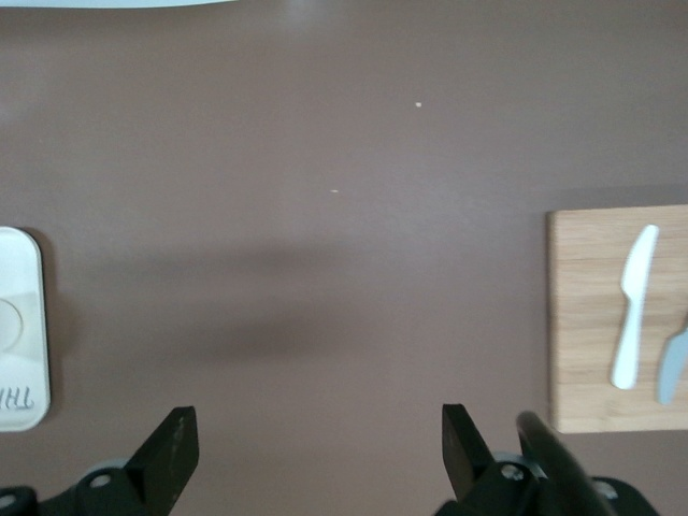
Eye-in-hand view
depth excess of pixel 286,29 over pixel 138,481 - 32.3 centimeters.
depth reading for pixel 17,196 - 44.5 centimeters.
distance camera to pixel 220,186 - 44.3 centimeters.
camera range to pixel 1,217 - 44.6 centimeters.
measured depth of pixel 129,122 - 44.0 centimeters.
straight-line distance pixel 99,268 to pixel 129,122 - 16.1 centimeters.
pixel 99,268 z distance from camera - 44.9 centimeters.
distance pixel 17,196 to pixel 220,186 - 22.1 centimeters.
